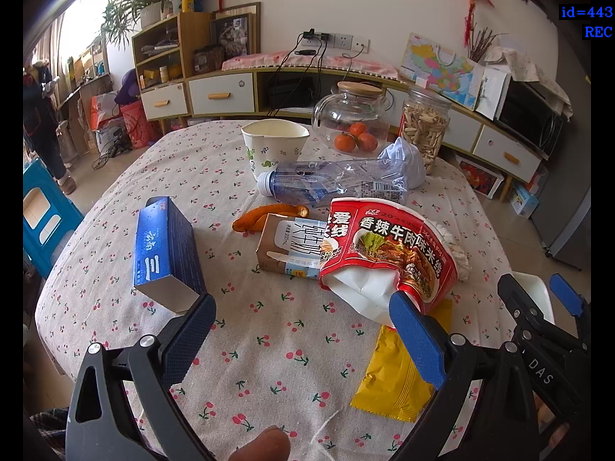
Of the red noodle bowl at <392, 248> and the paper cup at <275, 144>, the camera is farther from the paper cup.
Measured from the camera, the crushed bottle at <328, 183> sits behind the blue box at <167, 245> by 66 mm.
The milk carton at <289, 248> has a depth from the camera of 205 mm.
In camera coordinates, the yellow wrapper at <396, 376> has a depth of 137 mm.
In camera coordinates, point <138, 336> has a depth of 152 mm.
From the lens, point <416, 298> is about 129 mm away.
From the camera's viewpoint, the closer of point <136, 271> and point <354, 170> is point <136, 271>.
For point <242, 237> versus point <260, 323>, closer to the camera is point <260, 323>.
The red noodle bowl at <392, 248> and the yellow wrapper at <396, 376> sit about 105 mm from each other.
